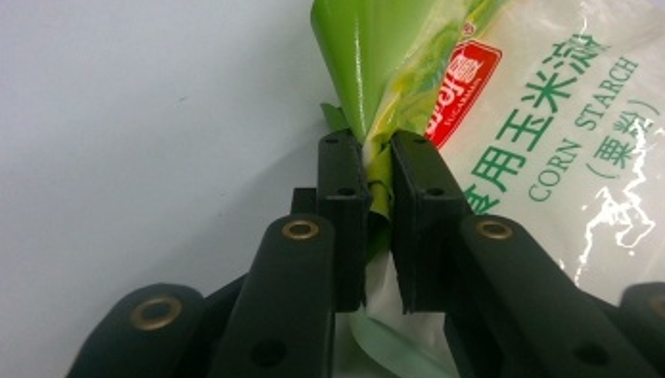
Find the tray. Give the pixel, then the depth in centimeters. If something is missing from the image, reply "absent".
absent
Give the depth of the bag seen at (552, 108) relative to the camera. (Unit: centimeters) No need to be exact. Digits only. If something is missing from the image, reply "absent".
11
